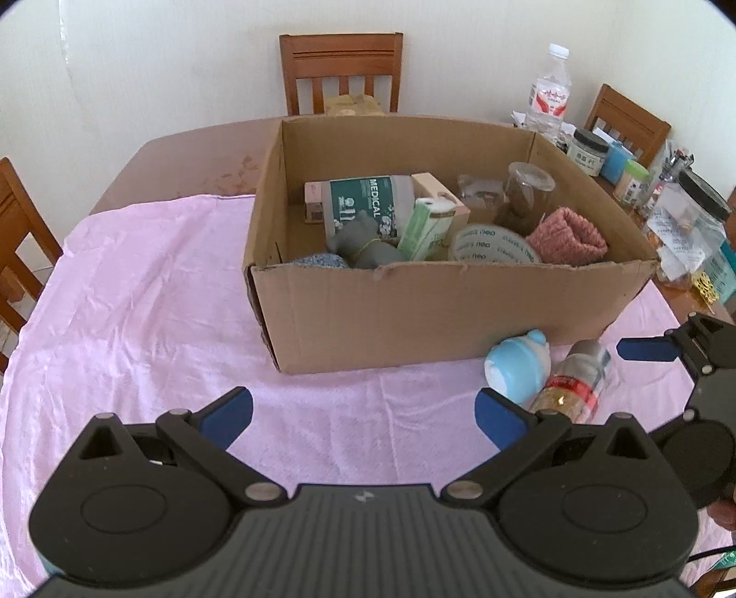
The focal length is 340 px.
I'd like the distance from the camera to the spot at (552, 243). Measure in cm. Tell me briefly. Answer: From the lens, the spot at (552, 243) is about 24.8 centimeters away.
What's the straight distance from the tape roll at (495, 244) over to the spot at (552, 243) (cm)? Tell me briefly. Answer: Between the tape roll at (495, 244) and the spot at (552, 243), the distance is 5.6 centimeters.
What distance separates the jar at (529, 193) from the box at (442, 313) (cm)? Tell me briefly. Answer: The box at (442, 313) lies at a distance from the jar at (529, 193) of about 16.3 centimeters.
Tell me the distance between the spot at (382, 348) and the spot at (86, 291). Measure in cm. Tell me briefly. Answer: The spot at (382, 348) and the spot at (86, 291) are 30.6 centimeters apart.
Checking: how far is the spot at (587, 368) from my camera right now (cm)? Tell me briefly. Answer: The range from the camera to the spot at (587, 368) is 19.8 centimeters.
what is distance of the jar at (529, 193) to the camera
Measure in cm. Tell me briefly. Answer: From the viewpoint of this photo, the jar at (529, 193) is 26.4 centimeters away.
Range to the box at (442, 313) (cm)? Tell me briefly. Answer: Looking through the camera, the box at (442, 313) is about 19.0 centimeters away.
